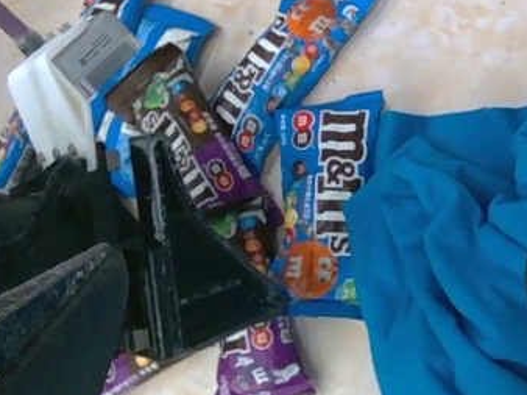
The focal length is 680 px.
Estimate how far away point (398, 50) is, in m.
0.402
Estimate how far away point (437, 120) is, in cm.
37.7
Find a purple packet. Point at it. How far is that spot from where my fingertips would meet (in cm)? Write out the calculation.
Where the fingertips would meet: at (325, 257), depth ≈ 14.9 cm
Purple packet: at (267, 384), depth ≈ 37.0 cm
Forward = object depth - fingertip depth = 37.0 - 14.9 = 22.1 cm
Right of the fingertips ≈ -3.8 cm
Down from the fingertips ≈ 10.1 cm
Distance = sqrt(forward^2 + right^2 + down^2) = sqrt(22.1^2 + (-3.8)^2 + 10.1^2) = 24.6 cm
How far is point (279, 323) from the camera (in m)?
0.375
